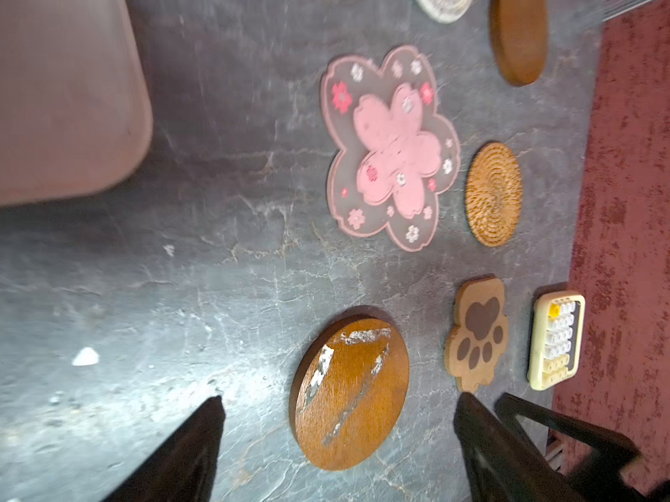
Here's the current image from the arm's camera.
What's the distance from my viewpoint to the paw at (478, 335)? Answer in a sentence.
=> The paw at (478, 335) is at a depth of 31.2 centimeters.
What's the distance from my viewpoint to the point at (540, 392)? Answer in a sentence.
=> The point at (540, 392) is at a depth of 43.5 centimeters.
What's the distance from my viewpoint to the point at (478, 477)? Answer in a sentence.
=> The point at (478, 477) is at a depth of 8.2 centimeters.
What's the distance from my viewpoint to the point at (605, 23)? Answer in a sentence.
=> The point at (605, 23) is at a depth of 48.8 centimeters.
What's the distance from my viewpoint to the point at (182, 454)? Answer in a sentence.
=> The point at (182, 454) is at a depth of 7.3 centimeters.
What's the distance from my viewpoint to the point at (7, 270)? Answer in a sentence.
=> The point at (7, 270) is at a depth of 12.2 centimeters.
